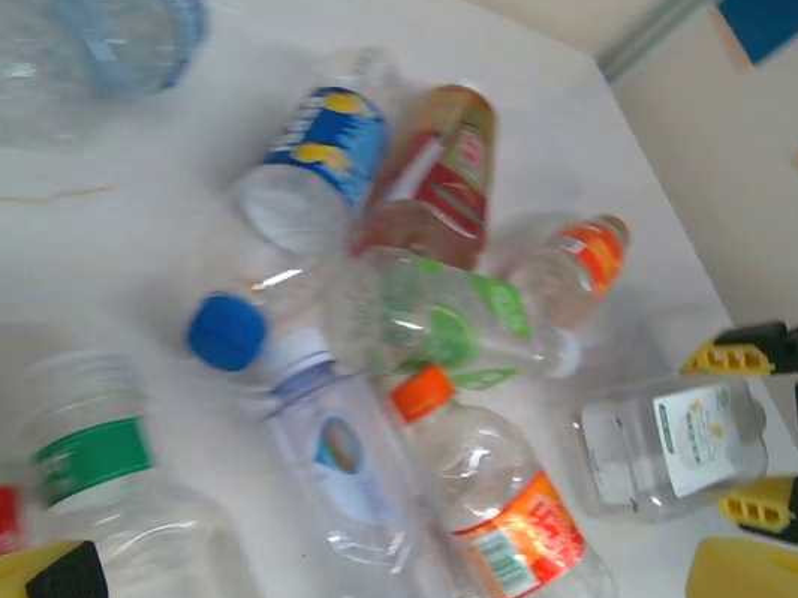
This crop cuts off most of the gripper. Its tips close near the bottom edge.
how far is the bottle at pixel [551, 586] off the gripper centerline, left or right? Report lengths in cm. A rough figure will do.
8 cm right to line up with the bottle at pixel [551, 586].
How far away along the pointing direction is the bottle at pixel [551, 586] from the gripper fingertips? Report lengths in cm. A rough figure will do.
Roughly 13 cm.
how about the bottle at pixel [551, 586], up or down from the tool axis in the gripper cam?
Go down to aim at the bottle at pixel [551, 586].
